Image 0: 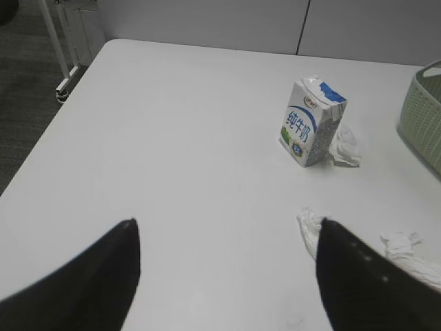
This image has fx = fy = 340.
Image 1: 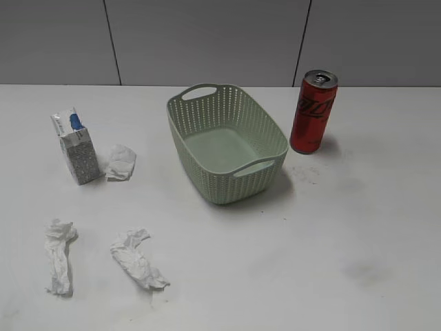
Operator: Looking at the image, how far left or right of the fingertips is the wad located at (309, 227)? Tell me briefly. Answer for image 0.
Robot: It's 0.101 meters right.
